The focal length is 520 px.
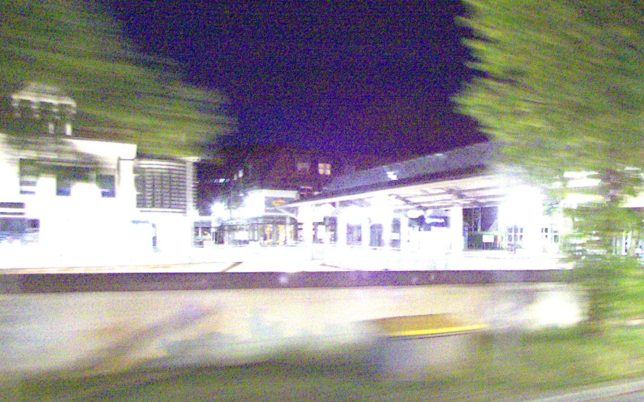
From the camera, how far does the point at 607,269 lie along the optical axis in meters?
6.85

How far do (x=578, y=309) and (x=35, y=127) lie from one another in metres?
6.76

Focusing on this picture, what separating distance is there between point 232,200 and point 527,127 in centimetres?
6367

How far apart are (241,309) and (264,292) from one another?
1.08 feet

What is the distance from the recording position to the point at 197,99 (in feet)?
17.0

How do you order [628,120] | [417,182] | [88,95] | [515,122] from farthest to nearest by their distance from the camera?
1. [417,182]
2. [515,122]
3. [628,120]
4. [88,95]

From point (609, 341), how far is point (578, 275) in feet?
3.19

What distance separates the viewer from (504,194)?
568 cm

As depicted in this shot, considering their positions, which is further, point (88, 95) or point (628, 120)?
point (628, 120)

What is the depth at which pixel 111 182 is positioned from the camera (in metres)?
4.28

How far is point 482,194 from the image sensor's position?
26.8m

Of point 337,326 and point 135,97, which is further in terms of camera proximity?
point 337,326

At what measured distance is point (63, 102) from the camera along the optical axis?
380cm

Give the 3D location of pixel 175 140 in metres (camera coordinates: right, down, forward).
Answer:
(-1.31, -0.52, 4.95)

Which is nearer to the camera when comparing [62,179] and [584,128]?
[62,179]

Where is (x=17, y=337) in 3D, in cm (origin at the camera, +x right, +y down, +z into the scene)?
(-298, 130, 535)

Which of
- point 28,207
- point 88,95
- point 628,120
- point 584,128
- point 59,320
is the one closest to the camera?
point 88,95

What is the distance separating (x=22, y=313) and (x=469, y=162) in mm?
17808

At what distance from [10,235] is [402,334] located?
34712 millimetres

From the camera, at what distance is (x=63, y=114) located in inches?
149

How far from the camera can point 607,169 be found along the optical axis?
23.2 feet

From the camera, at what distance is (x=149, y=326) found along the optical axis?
534 cm

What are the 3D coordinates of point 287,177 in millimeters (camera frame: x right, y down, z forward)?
(-3803, -2489, 60283)
